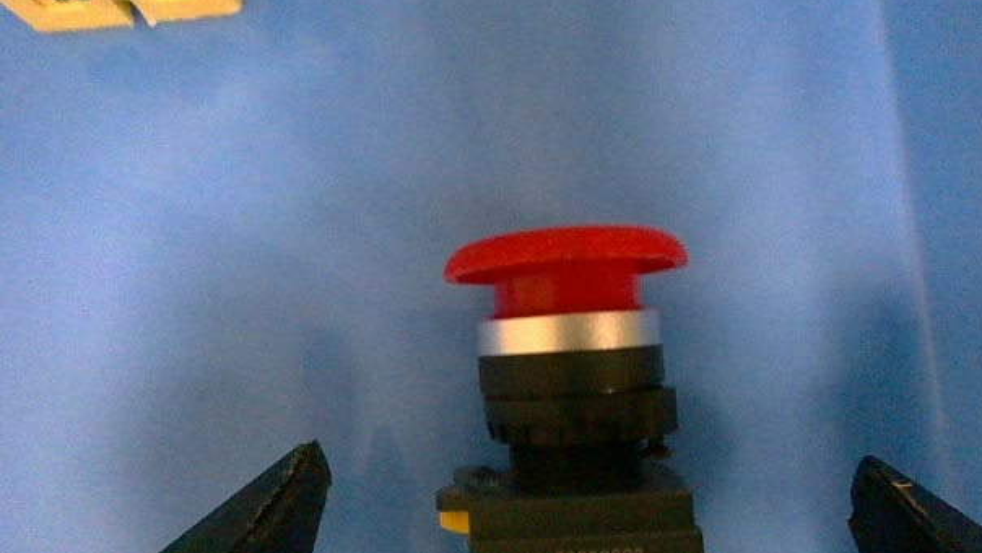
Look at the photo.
wrist frame vert delta from the gripper axis to the button seen at (x=568, y=322): up: 2.2 cm
